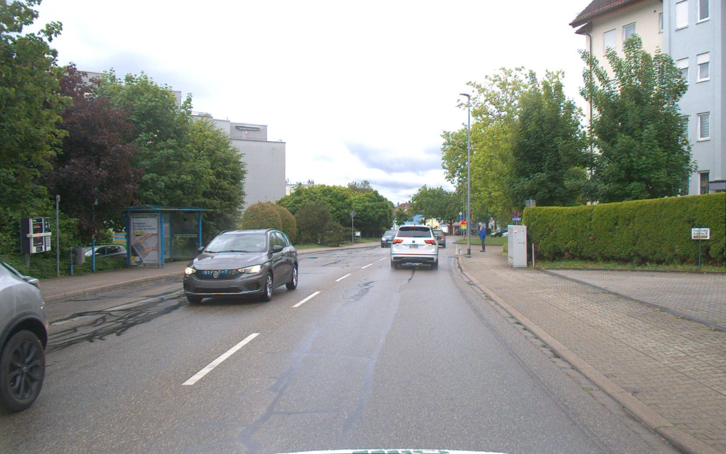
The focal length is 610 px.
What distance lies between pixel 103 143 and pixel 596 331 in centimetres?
1895

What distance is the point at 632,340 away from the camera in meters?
8.11

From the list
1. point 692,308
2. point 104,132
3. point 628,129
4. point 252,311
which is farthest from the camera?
point 628,129

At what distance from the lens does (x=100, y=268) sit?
23.2m

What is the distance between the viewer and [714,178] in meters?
30.0

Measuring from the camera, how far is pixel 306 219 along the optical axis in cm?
5082

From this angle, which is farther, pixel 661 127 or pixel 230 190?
pixel 230 190

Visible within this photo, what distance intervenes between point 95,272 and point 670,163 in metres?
23.6

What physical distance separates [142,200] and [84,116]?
524cm

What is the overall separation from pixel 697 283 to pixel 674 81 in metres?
16.2

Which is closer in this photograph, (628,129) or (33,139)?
(33,139)

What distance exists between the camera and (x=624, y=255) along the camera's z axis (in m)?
19.7

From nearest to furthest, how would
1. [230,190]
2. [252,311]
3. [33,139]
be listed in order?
[252,311] → [33,139] → [230,190]

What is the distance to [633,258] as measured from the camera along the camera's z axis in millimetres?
19699

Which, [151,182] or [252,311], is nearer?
[252,311]

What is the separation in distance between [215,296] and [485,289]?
670 centimetres

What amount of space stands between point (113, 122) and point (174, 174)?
416 cm

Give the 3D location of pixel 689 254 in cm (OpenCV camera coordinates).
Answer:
(936, 87, 1782)

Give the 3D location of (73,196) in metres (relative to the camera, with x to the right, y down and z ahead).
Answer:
(-10.38, -0.91, 21.42)

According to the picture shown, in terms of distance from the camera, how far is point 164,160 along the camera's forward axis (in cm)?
2583

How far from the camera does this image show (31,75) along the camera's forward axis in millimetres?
14119

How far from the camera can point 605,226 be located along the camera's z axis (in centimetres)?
2002

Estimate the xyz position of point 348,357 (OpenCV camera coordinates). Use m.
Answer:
(-0.25, 1.56, 7.46)
